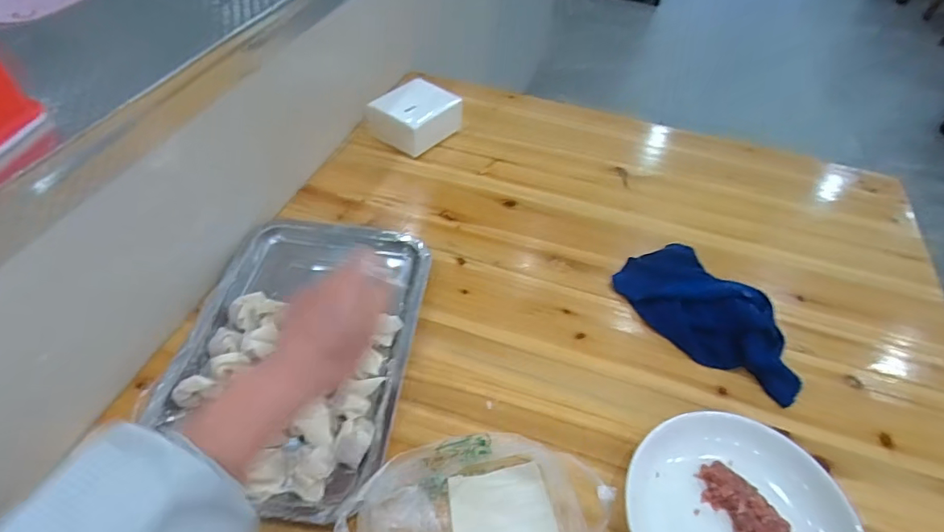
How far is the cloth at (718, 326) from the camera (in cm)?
52.6
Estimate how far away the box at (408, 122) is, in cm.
72.4
